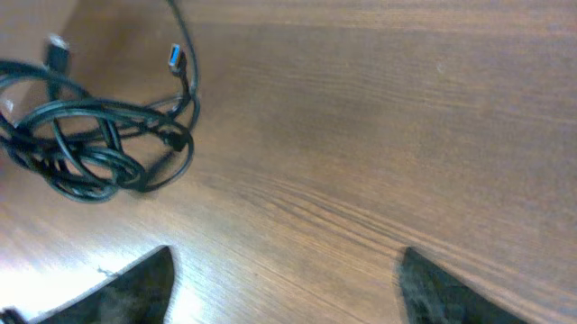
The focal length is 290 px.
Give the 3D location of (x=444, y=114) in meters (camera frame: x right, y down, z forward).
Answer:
(0.175, -0.051, 0.321)

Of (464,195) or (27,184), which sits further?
(27,184)

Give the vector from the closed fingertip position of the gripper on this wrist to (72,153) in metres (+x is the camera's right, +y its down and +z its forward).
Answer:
(-0.159, -0.040, 0.122)

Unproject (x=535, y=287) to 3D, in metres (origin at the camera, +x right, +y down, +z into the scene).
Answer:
(0.213, 0.109, 0.248)

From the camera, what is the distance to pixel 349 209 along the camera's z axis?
1.081 ft

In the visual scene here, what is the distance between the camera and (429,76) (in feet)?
1.120

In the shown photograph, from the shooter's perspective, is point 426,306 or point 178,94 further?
point 178,94

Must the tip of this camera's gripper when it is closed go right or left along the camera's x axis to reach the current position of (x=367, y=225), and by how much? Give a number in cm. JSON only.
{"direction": "right", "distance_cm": 8.8}

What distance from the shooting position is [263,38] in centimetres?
46.6

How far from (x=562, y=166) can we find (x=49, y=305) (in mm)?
704

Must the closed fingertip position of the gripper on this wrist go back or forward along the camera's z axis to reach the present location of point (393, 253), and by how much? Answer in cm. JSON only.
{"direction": "forward", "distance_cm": 20.4}

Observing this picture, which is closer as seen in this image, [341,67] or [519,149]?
[519,149]

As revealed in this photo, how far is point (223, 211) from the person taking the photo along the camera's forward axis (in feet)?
1.291

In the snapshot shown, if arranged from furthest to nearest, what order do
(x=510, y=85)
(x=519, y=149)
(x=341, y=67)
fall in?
(x=341, y=67) → (x=510, y=85) → (x=519, y=149)

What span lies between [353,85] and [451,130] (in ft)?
0.420

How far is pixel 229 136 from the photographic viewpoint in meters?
0.430

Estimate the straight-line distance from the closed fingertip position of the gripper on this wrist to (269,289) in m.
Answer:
0.268

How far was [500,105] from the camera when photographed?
11.90 inches

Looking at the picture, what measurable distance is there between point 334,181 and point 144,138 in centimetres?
34.4

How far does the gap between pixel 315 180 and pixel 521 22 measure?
287mm

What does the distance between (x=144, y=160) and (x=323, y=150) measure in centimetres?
30.5

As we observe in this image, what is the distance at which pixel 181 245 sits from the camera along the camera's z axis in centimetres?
40.3

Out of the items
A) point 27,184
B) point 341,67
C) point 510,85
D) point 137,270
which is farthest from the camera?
point 27,184

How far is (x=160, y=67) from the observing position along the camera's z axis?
0.548 m

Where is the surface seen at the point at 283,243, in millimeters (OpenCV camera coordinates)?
(-3, 98, 347)

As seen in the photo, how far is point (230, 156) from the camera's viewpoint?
41.8cm

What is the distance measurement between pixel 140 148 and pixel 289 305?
0.357 metres
